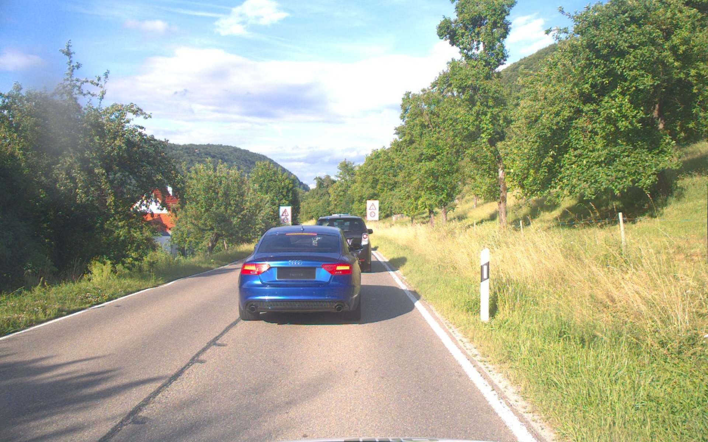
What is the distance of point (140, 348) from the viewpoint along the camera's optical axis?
708cm

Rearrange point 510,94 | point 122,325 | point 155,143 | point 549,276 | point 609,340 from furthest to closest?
point 510,94
point 155,143
point 549,276
point 122,325
point 609,340

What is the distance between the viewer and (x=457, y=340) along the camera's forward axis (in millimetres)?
7700

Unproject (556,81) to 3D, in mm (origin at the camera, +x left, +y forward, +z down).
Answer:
(-6356, 19257, -4182)

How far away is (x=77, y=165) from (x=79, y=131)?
1.85 metres

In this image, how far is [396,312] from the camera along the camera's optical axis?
981 cm

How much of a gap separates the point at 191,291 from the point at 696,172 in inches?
705

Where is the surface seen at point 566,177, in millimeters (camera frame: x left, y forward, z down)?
(-6257, 17979, -1153)

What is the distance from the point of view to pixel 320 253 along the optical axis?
8187 mm

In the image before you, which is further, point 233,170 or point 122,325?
point 233,170

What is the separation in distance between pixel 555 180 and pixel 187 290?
12542 mm

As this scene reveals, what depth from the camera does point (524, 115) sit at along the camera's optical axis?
60.8 feet

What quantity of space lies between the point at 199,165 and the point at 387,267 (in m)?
26.4

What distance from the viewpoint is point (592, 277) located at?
9.30 metres

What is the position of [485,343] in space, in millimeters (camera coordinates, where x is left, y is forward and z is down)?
(-1539, 7286, 1470)

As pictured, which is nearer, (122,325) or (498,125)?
(122,325)

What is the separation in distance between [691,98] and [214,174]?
30289 mm

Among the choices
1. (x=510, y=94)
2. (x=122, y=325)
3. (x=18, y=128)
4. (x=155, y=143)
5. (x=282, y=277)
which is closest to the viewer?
(x=282, y=277)

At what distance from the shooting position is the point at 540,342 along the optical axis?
665cm

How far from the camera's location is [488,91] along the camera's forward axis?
21.5 metres

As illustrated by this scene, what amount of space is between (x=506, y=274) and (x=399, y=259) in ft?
32.5

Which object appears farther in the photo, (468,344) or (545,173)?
(545,173)

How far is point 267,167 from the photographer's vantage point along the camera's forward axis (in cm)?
7123
